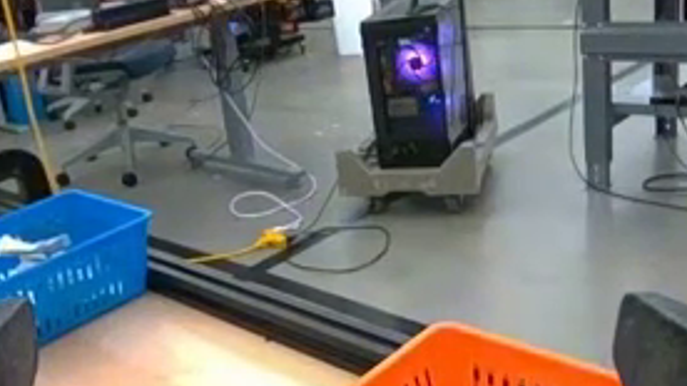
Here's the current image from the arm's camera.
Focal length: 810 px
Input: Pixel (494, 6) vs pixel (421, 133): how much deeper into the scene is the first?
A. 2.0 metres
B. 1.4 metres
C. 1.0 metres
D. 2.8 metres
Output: A
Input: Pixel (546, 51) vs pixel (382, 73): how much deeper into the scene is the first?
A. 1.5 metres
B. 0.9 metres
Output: A
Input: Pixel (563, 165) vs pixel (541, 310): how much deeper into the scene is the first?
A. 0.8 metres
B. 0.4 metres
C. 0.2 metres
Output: A
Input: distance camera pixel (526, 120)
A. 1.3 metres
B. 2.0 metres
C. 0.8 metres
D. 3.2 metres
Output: D
